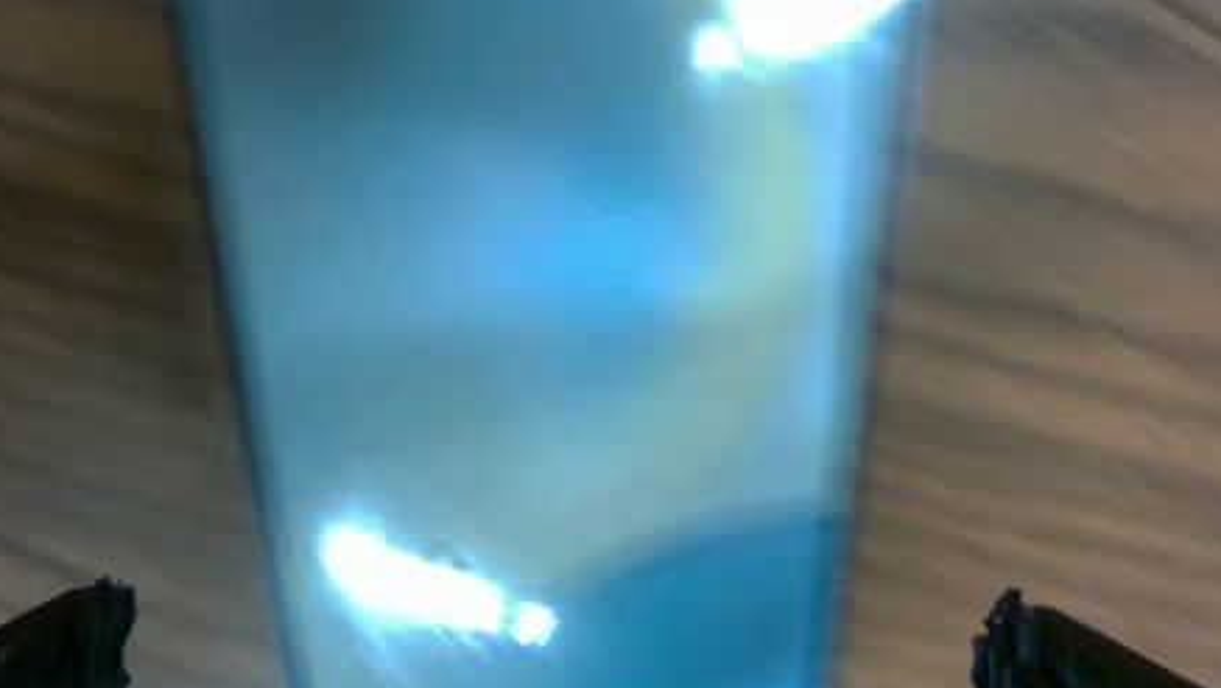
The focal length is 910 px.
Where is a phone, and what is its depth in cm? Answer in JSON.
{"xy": [549, 29], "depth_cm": 9.5}
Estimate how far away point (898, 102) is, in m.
0.109
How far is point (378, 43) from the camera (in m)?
0.095
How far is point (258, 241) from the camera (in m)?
0.103
